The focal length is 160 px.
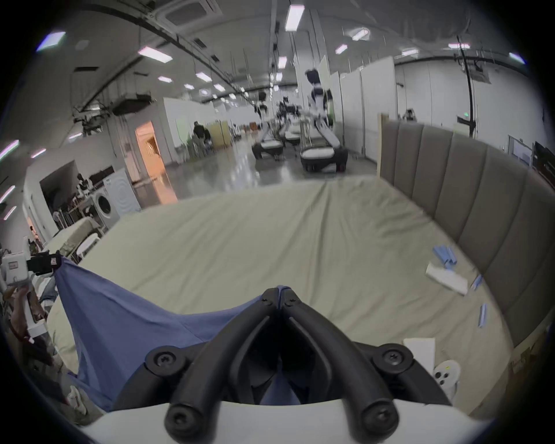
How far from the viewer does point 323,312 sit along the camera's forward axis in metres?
0.30

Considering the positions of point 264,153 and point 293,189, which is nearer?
point 293,189

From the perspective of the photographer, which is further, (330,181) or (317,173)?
(317,173)

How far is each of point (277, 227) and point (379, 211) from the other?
40.0cm

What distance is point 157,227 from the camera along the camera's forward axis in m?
0.71

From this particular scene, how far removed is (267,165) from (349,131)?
2083 mm

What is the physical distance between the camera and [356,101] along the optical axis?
2.46 metres

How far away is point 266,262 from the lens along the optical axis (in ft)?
1.46

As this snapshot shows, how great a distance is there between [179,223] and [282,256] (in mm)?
561

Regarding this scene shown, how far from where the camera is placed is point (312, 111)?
1835 mm

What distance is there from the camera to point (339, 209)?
618 mm

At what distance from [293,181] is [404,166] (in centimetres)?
170.1

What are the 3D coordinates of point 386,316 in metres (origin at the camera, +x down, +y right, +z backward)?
(0.197, 0.228, -0.258)

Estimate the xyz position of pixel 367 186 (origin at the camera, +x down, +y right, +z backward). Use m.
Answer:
(-0.190, 0.473, -0.766)

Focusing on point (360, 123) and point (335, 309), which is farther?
point (360, 123)

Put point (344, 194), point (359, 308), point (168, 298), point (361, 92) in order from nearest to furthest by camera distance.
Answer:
point (359, 308)
point (168, 298)
point (344, 194)
point (361, 92)

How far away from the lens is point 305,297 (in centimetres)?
34.1

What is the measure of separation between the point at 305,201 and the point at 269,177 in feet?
6.35

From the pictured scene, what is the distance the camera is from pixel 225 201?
2.731 ft

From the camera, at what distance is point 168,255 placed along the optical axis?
514mm

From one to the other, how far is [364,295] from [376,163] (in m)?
2.96

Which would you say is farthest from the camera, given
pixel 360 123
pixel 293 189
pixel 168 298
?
pixel 360 123

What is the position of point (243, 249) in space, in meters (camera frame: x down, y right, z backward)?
(0.086, -0.106, -0.500)
